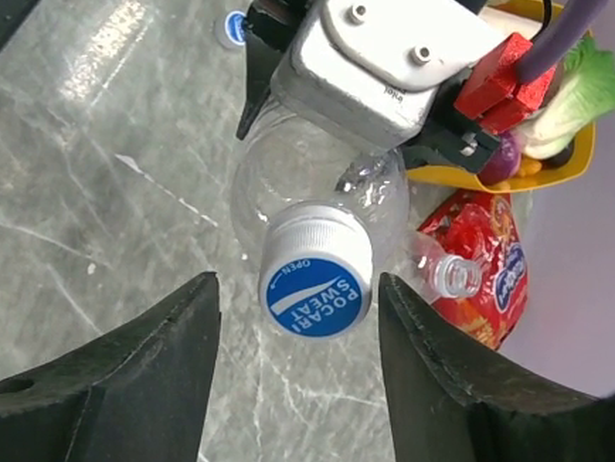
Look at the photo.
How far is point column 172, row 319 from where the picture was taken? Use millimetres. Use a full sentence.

From where the picture was taken, point column 172, row 319 is about 108 mm away.

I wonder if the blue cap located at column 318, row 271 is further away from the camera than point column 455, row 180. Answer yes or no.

no

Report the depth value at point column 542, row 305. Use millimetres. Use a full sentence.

From the lens, point column 542, row 305 is about 812 mm away.

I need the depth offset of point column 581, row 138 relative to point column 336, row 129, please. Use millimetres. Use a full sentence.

The offset in depth of point column 581, row 138 relative to point column 336, row 129 is 578 mm.

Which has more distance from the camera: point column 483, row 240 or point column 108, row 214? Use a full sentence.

Depth comparison of point column 108, row 214 and point column 483, row 240: the farther is point column 483, row 240.

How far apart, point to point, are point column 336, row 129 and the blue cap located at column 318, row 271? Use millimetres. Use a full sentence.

The distance separating point column 336, row 129 and the blue cap located at column 318, row 271 is roughly 45 mm.

